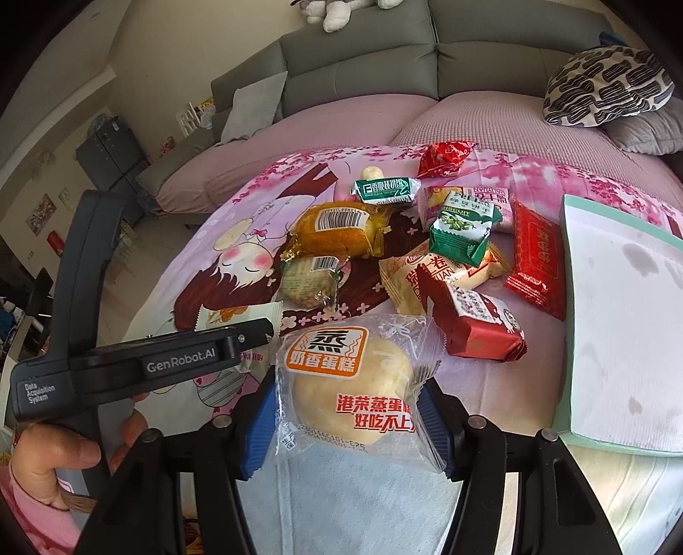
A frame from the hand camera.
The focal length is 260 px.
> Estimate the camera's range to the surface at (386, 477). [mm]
I'd estimate 136 mm.
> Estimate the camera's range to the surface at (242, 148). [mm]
I'd estimate 839 mm.
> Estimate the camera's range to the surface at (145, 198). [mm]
I'd estimate 2446 mm.
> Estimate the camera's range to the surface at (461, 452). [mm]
I'd estimate 65 mm.
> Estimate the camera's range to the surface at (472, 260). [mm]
I'd estimate 165 mm.
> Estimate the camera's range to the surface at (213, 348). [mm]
I'd estimate 110 mm.
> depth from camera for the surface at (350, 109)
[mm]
About 698 mm from the camera.
